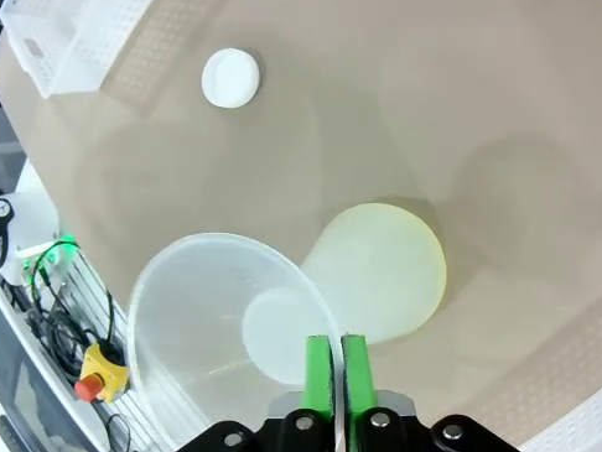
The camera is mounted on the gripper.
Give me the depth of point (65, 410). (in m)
Point (65, 410) sits about 0.735 m away.
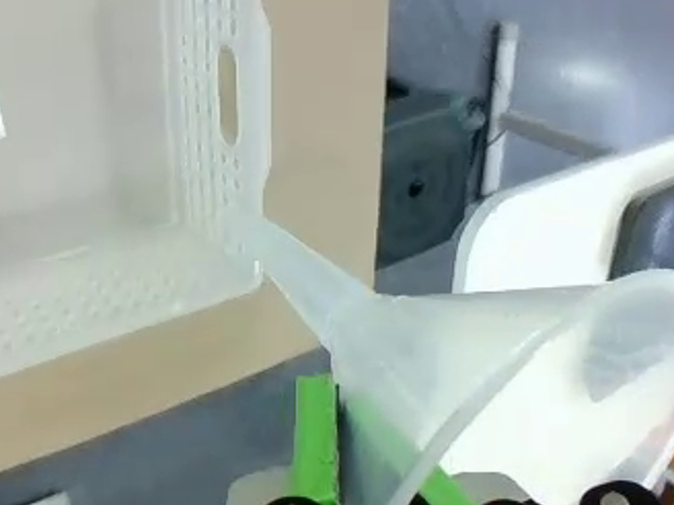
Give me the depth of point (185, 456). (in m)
Point (185, 456) sits about 1.603 m away.
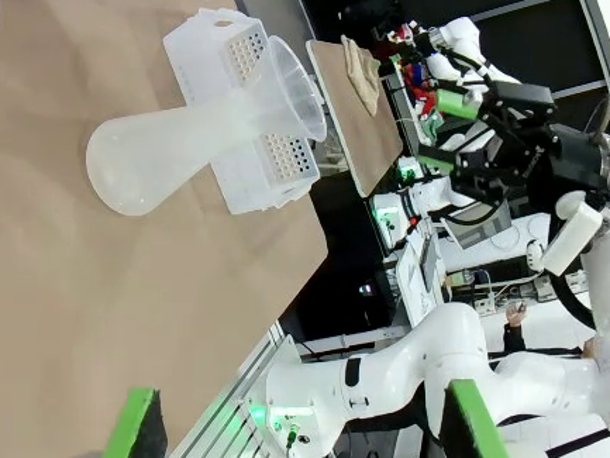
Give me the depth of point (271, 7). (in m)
Point (271, 7) sits about 3.878 m away.
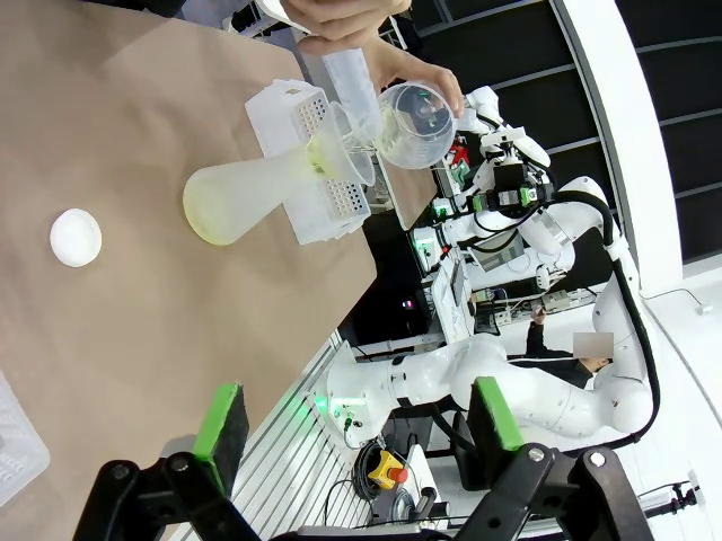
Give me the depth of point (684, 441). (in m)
Point (684, 441) sits about 2.103 m away.
